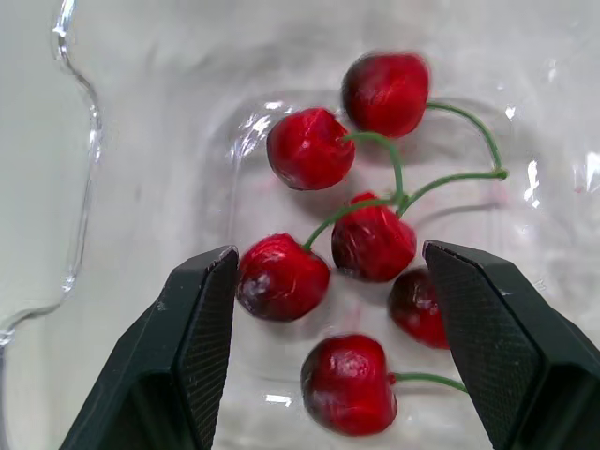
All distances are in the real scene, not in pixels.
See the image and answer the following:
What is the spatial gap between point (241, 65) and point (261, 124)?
0.030 m

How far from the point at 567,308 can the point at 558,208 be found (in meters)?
0.039

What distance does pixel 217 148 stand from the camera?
0.155 meters

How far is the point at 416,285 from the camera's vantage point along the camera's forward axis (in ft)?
0.401

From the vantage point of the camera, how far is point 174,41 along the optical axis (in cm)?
16.4

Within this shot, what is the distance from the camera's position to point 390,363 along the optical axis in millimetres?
137

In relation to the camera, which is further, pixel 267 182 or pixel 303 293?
pixel 267 182

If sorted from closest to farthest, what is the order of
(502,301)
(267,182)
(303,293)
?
(502,301) < (303,293) < (267,182)

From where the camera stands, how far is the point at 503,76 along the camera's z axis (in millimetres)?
152

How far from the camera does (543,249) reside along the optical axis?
0.465 ft

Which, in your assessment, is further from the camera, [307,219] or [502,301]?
[307,219]

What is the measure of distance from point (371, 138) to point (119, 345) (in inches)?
4.24

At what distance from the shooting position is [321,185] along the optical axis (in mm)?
131

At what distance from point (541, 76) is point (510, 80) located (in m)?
0.013

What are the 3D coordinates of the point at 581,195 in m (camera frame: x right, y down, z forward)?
(0.112, -0.012, 0.143)

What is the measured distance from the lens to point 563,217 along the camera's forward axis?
14.3 centimetres

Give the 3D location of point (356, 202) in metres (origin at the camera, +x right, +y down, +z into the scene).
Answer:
(0.020, -0.009, 0.132)

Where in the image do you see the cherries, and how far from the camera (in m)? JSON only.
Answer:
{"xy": [308, 148], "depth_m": 0.121}
